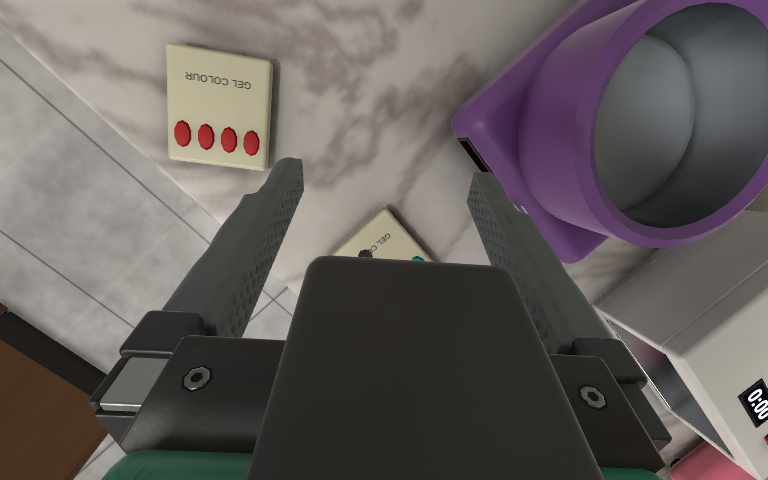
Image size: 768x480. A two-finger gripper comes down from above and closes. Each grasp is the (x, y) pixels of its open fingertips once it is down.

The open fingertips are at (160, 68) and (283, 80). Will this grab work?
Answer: Yes

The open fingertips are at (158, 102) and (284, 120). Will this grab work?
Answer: Yes

